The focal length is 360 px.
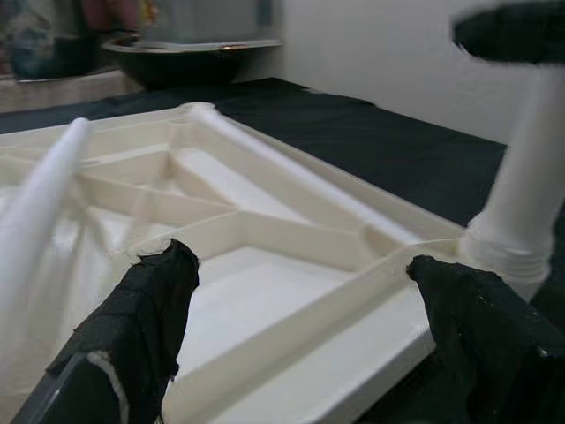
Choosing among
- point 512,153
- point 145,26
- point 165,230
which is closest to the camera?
point 512,153

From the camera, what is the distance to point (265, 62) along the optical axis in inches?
34.93

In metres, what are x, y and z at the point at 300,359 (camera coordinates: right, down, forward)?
(0.006, 0.070, 0.170)

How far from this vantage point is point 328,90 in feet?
2.590

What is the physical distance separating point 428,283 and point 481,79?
575 mm

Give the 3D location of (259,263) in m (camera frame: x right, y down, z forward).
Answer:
(-0.020, 0.035, 0.244)

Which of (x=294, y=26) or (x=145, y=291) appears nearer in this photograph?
(x=145, y=291)

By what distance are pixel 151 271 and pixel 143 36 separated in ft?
2.836

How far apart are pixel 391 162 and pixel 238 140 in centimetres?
19.7

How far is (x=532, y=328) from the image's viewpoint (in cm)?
6.5

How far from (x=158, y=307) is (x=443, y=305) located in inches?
2.60

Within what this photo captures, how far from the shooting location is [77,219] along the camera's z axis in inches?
10.69

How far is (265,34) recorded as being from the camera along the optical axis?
86.3cm

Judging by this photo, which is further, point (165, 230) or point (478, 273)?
point (165, 230)

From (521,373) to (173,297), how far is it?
71 mm

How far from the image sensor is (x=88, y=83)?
0.966 m

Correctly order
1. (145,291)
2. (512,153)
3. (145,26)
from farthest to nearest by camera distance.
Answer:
(145,26) > (512,153) > (145,291)

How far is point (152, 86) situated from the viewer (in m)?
0.795

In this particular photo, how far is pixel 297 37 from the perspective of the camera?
804 mm

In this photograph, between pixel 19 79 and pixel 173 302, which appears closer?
pixel 173 302

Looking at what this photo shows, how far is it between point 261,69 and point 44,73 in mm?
555

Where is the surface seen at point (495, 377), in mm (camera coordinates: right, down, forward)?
(39, 31, 67)

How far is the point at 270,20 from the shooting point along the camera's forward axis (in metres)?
0.838
